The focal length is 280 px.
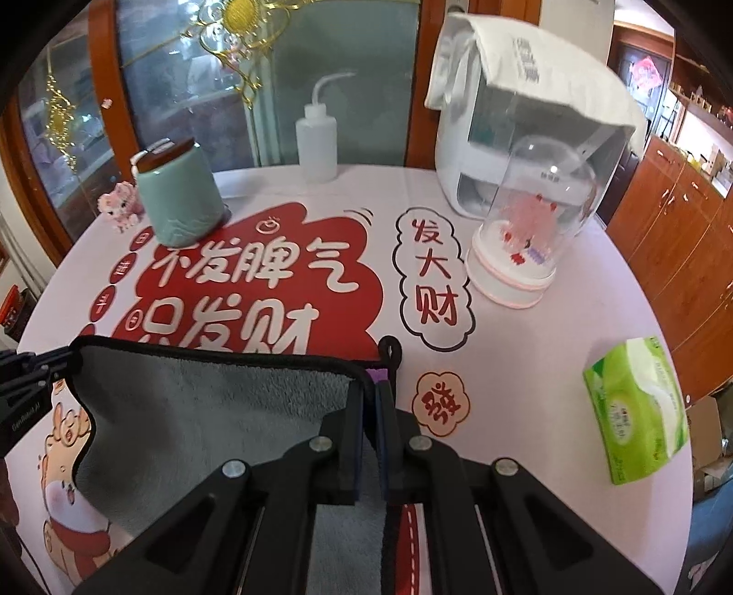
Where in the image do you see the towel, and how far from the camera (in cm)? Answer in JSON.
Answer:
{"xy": [220, 403], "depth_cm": 19.8}

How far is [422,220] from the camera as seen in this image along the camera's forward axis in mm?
358

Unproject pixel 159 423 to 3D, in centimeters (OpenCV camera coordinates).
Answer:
(-17.7, 9.2, 17.6)

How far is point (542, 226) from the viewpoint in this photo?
224 millimetres

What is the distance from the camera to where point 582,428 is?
0.196m

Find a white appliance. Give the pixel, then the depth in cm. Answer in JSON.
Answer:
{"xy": [527, 137], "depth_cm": 18.6}

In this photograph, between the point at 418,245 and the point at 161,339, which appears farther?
the point at 418,245

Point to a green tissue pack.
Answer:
(637, 412)

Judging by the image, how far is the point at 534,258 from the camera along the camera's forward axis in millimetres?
250

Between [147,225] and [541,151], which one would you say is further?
[147,225]

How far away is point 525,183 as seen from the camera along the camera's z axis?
20.2 cm

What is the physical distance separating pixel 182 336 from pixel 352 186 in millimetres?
322

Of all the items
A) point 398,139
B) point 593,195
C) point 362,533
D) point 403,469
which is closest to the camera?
point 403,469

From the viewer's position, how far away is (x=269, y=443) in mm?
182

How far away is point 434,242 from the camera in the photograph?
332 millimetres

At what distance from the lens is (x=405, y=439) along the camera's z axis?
81 mm

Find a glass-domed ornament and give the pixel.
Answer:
(522, 247)

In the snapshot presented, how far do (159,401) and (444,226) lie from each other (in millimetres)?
384

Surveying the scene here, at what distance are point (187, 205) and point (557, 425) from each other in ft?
1.559

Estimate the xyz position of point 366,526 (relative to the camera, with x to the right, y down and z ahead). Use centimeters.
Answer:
(-0.1, 14.1, 14.8)

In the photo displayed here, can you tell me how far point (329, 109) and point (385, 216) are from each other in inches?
10.47
